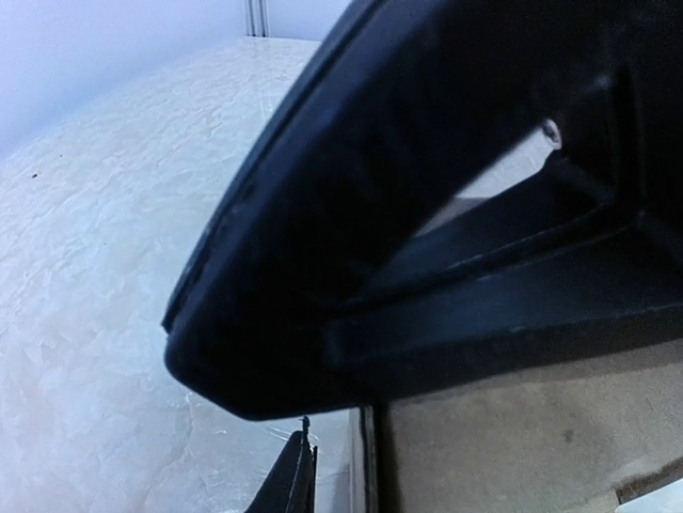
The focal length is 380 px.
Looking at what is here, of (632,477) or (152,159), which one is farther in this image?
(152,159)

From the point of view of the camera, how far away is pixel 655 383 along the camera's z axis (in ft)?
0.42

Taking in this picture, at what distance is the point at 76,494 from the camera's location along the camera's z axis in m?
0.11

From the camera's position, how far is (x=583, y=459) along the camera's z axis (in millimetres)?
112

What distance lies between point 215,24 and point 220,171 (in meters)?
0.49

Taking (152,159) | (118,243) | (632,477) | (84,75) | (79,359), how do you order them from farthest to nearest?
(84,75) → (152,159) → (118,243) → (79,359) → (632,477)

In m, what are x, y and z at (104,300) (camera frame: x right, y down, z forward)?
(-0.133, 0.024, 0.181)

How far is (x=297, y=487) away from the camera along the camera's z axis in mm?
68

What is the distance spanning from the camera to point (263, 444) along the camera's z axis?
0.435 ft

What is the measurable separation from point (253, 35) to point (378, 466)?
769 millimetres

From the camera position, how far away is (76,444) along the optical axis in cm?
12.4

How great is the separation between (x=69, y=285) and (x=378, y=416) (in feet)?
0.63

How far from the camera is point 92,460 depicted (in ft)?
0.39

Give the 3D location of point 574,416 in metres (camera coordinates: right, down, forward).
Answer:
(0.095, 0.065, 0.125)

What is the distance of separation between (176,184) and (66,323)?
130mm

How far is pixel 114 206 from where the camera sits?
0.24 metres

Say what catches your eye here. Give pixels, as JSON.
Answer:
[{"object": "big black housing", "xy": [427, 214]}]

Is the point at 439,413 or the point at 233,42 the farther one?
the point at 233,42
